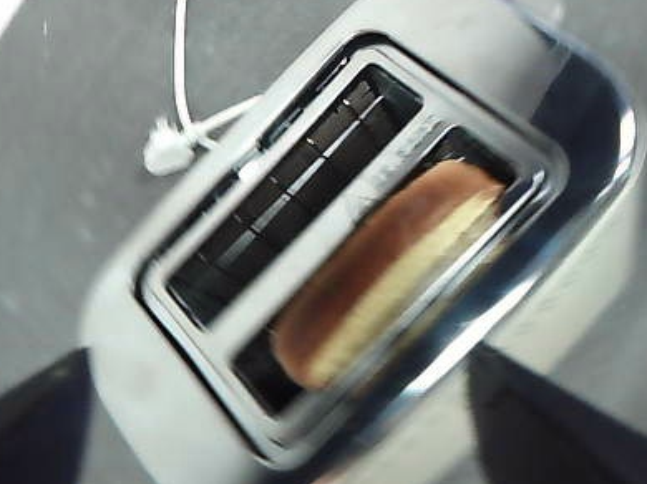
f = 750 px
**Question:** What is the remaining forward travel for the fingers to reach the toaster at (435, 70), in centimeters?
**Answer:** 21.9 centimeters

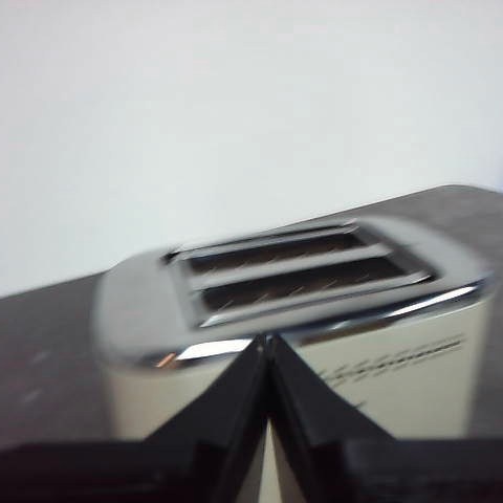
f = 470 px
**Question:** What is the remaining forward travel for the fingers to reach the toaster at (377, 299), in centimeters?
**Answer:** 13.9 centimeters

